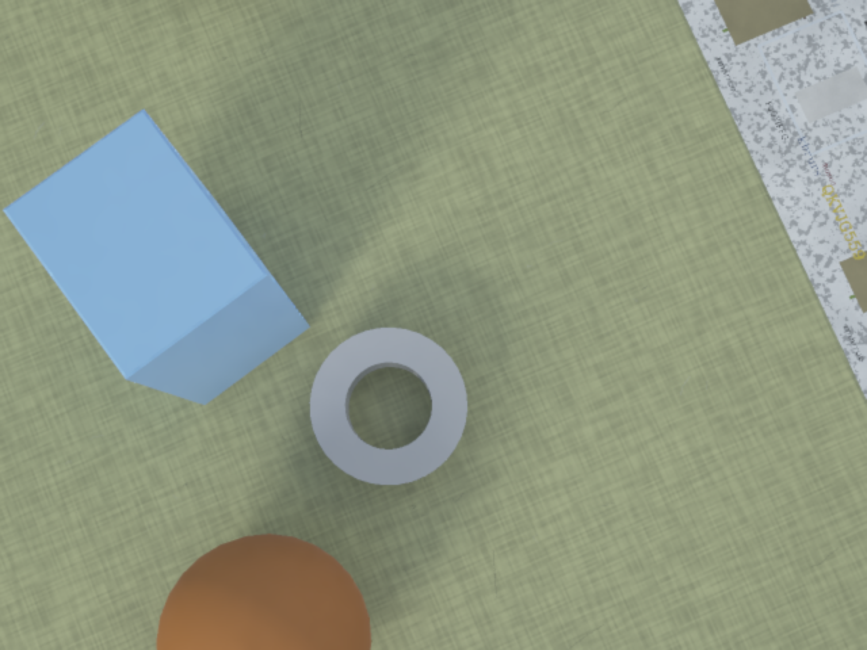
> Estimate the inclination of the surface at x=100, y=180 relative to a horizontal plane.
0 deg
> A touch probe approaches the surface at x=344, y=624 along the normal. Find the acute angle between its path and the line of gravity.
56 deg
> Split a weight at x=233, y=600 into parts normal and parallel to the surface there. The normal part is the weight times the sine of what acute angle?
61 deg
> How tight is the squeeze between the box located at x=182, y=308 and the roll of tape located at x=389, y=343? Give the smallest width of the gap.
15 millimetres
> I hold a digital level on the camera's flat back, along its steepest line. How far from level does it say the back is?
7 deg
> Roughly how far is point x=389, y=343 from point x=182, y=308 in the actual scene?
118 millimetres
